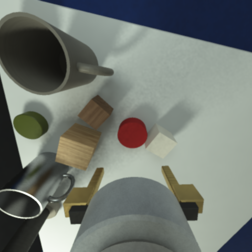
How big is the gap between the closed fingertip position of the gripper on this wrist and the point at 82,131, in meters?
0.149

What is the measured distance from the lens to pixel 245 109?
23.8cm

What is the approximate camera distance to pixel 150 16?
2.984ft

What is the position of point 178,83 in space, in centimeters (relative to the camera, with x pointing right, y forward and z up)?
(10.3, 22.6, 8.2)

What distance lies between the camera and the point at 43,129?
0.265 m

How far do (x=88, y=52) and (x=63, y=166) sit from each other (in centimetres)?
26.3

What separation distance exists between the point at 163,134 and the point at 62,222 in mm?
491

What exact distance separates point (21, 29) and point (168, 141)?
24.9 cm

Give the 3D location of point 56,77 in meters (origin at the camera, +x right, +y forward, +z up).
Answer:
(-0.112, 0.201, 0.080)

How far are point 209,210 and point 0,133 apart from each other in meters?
0.932

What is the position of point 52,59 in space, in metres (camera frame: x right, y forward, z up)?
(-0.118, 0.201, 0.108)

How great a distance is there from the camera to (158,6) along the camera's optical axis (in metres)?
0.884

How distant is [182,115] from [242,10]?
128.8 cm

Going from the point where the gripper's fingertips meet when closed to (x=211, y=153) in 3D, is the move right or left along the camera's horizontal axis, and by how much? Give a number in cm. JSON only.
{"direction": "right", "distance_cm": 20.5}

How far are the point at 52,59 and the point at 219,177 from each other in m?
0.470

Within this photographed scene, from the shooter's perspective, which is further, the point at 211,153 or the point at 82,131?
the point at 211,153

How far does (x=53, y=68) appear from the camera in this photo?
20.3 centimetres

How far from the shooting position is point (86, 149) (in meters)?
0.227

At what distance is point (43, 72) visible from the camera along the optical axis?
179 mm

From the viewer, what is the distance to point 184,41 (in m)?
0.198

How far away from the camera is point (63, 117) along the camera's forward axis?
0.268m
